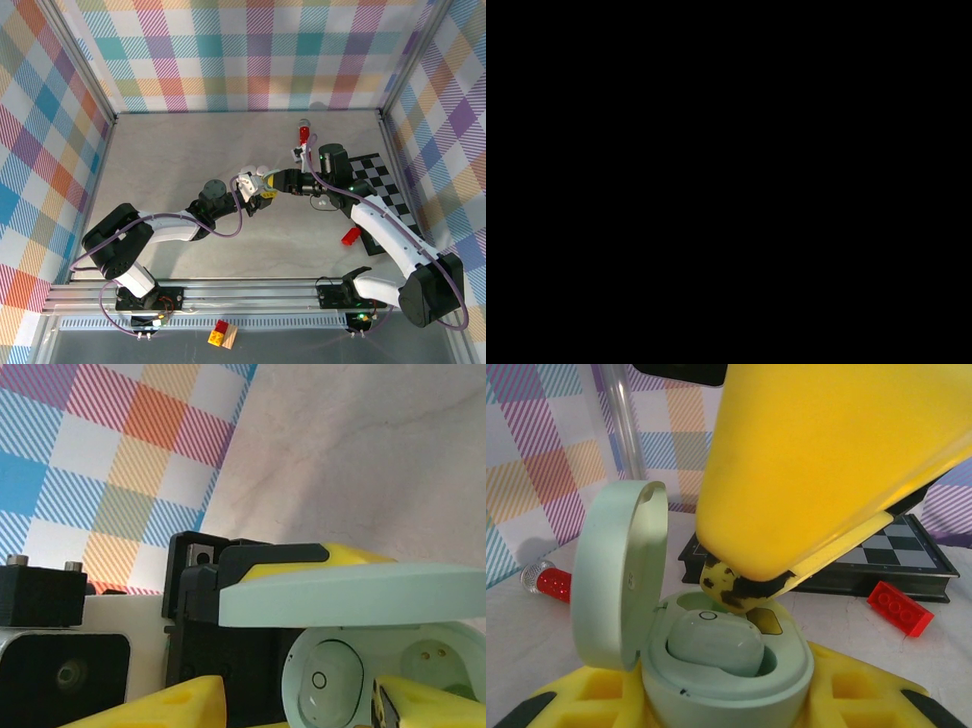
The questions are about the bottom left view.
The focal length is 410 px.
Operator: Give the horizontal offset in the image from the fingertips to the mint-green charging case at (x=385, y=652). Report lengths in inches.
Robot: It comes to 0.8 inches right.
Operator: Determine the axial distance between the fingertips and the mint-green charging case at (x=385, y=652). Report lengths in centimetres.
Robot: Roughly 0.8 centimetres.
